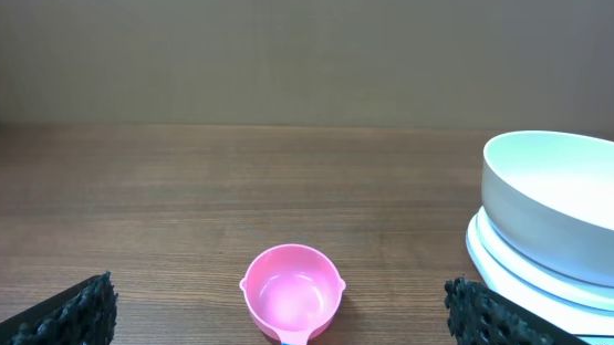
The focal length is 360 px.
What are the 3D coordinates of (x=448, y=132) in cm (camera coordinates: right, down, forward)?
(24.0, -6.9, 62.0)

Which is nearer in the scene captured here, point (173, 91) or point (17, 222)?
point (17, 222)

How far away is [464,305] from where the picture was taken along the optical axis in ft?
0.31

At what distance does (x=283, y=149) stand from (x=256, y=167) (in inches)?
2.63

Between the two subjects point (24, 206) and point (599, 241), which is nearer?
point (599, 241)

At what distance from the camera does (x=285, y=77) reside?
58.4 centimetres

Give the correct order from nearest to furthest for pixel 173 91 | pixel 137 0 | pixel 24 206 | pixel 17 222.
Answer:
pixel 17 222 → pixel 24 206 → pixel 137 0 → pixel 173 91

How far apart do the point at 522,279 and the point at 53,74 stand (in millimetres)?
699

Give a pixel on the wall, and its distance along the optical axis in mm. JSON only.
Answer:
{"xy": [290, 37], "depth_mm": 553}

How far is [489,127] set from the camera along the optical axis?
2.077 feet

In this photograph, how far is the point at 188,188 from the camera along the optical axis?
441mm

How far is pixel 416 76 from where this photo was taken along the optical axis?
587mm

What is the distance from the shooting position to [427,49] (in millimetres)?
565

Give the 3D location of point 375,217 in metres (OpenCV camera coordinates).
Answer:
(0.076, 0.050, 0.406)

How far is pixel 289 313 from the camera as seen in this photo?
0.929 ft

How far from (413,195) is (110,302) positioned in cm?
39.9

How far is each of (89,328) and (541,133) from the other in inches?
16.01

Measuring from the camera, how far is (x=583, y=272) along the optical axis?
0.26 m
